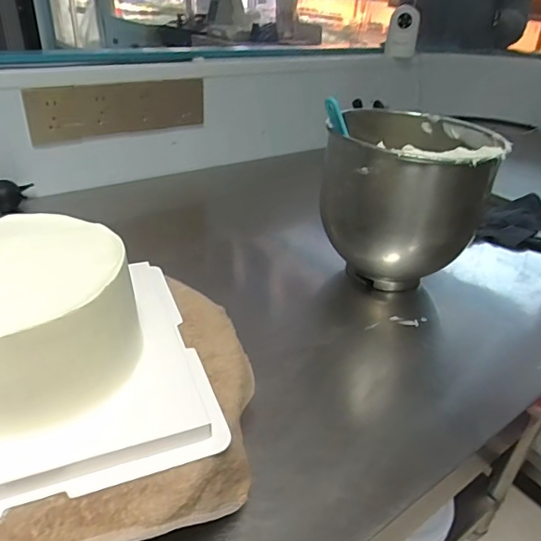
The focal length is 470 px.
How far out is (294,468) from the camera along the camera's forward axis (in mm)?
418

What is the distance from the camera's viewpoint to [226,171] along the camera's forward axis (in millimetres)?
1079

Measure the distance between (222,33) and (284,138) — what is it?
1.49m

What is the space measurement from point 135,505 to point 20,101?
74.1 cm

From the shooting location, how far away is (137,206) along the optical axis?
3.372ft

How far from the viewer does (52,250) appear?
1.094 ft

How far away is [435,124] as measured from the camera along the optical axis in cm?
70.3

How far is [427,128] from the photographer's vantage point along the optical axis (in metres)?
0.70

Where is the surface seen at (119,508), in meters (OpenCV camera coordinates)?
(-0.086, 0.136, 0.268)

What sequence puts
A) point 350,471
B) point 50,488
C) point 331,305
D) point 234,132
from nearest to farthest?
point 50,488
point 350,471
point 331,305
point 234,132

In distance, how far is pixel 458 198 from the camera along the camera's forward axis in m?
0.59

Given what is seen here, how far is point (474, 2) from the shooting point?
5.226 feet

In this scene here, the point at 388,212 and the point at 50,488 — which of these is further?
the point at 388,212

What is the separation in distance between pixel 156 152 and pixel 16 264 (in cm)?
71.5

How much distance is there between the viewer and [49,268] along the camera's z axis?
1.032 feet

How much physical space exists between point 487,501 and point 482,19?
4.890ft

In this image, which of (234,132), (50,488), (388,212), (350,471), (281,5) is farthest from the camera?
(281,5)

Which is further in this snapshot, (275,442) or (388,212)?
(388,212)

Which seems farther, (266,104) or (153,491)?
(266,104)

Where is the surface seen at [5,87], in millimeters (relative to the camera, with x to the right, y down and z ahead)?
(-431, -298, 765)

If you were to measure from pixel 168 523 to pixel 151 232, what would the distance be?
33.62 inches

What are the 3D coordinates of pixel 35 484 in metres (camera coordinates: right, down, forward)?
(-0.139, 0.126, 0.277)

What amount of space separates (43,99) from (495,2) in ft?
4.68
